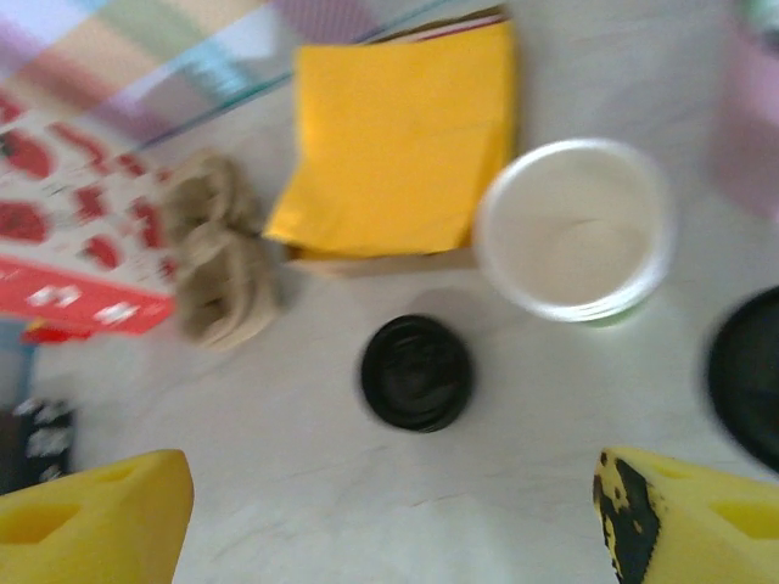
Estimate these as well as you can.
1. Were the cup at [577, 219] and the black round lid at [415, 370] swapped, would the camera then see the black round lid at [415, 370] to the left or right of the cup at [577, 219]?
Right.
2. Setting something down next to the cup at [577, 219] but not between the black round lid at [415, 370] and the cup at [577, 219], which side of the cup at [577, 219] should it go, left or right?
Right.
